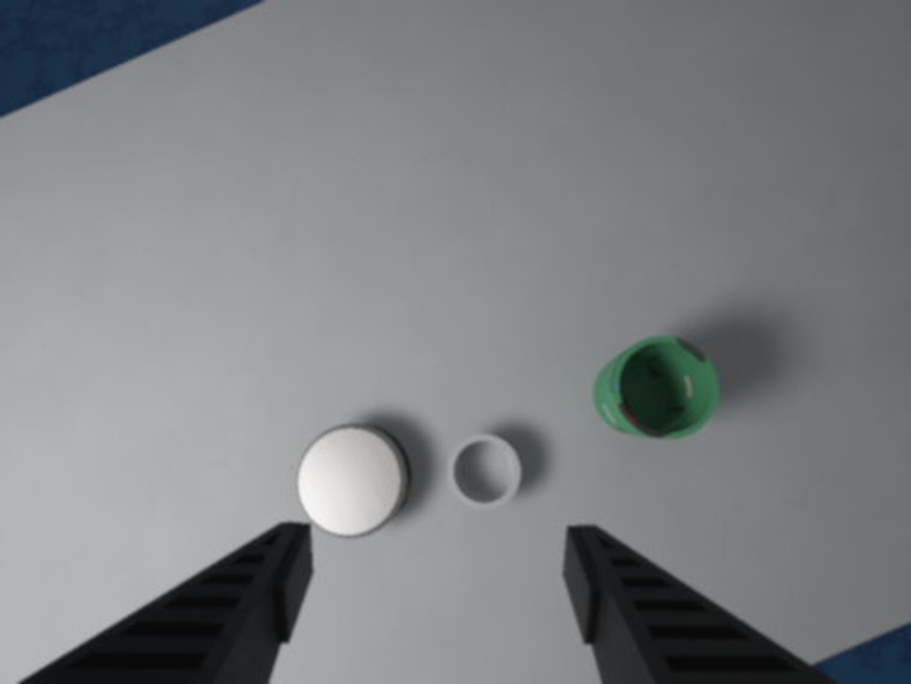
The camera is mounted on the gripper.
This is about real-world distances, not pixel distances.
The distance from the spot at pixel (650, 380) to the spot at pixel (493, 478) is 14.6 cm.
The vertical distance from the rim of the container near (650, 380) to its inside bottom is 8.1 cm.
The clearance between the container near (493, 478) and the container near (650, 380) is 7.2 cm.
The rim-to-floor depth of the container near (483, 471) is 2.9 cm.
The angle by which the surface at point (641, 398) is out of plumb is 90°.
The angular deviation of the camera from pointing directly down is 10°.
